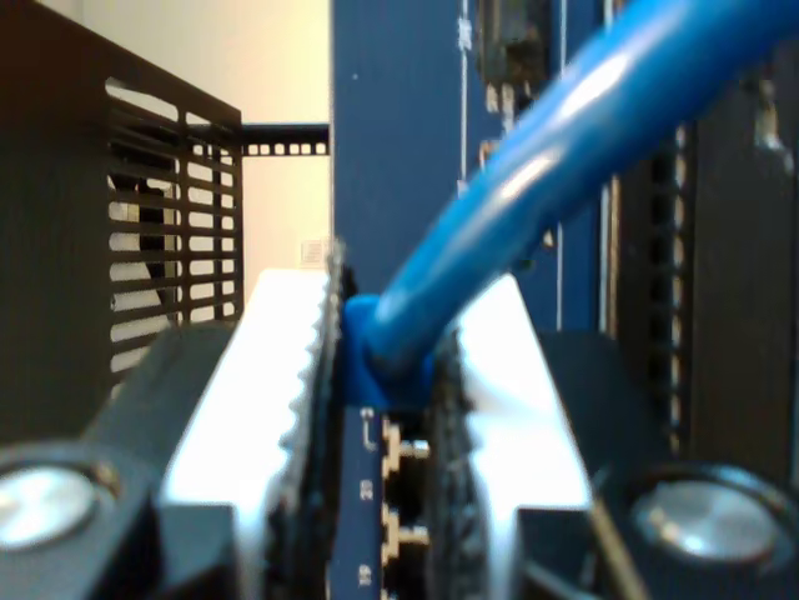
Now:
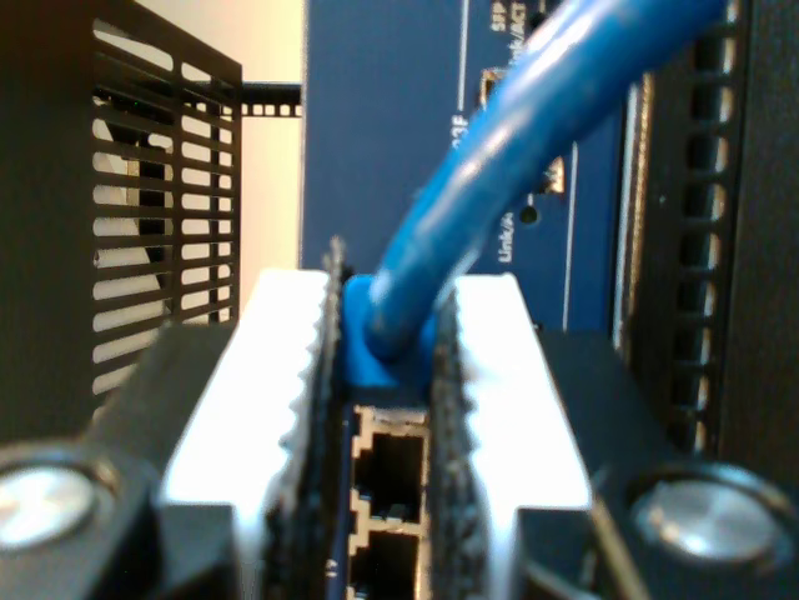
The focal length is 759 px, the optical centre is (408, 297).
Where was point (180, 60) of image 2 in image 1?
[184, 110]
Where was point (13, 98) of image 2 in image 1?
[35, 156]
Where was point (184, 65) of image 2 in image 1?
[188, 115]
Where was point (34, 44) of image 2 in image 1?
[53, 105]
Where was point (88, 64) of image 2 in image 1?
[101, 120]
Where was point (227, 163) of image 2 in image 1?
[229, 204]
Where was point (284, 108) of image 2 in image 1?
[278, 147]
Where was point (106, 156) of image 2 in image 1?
[120, 206]
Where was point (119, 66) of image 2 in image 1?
[129, 121]
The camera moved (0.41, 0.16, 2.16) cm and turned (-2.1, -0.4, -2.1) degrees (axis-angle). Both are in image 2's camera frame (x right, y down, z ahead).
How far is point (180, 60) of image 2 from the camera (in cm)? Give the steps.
Match in image 1: (184, 110)
Lens distortion: small
With the camera's turn undone = (184, 110) rotated by (2.1, 0.4, 2.1) degrees = (195, 73)
Disparity in x = 195 - 180 = 15 px
Pixels from centre = 195 - 408 = -213 px
Depth = (focal length * move right - pixels from centre * move ahead) / disparity = (759 * 0.41 - (-213) * 2.16) / 15 = (311.19 - (-460.08)) / 15 = 771.27 / 15 = 51.4 cm
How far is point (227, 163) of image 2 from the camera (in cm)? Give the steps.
Match in image 1: (229, 204)
Lens distortion: small
With the camera's turn undone = (229, 204) rotated by (2.1, 0.4, 2.1) degrees = (238, 169)
Disparity in x = 238 - 227 = 11 px
Pixels from centre = 238 - 408 = -170 px
Depth = (focal length * move right - pixels from centre * move ahead) / disparity = (759 * 0.41 - (-170) * 2.16) / 11 = (311.19 - (-367.2)) / 11 = 678.39 / 11 = 61.7 cm
